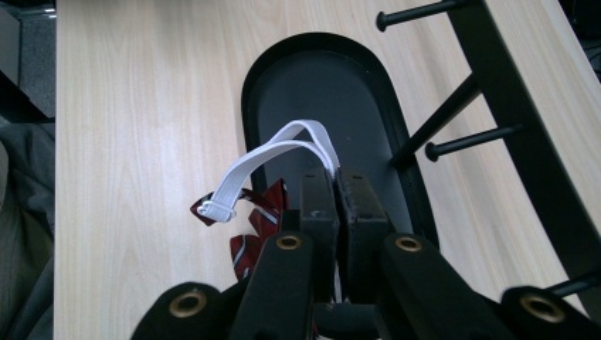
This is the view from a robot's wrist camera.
the spot at [309, 237] range from camera: 0.072 m
the spot at [580, 259] compared to the spot at [207, 172], nearer: the spot at [580, 259]
the spot at [204, 157] observed depth: 0.320 m
nearest pick (the spot at [14, 115], the spot at [152, 24]): the spot at [152, 24]
distance from camera to the spot at [571, 97]: 0.346 m
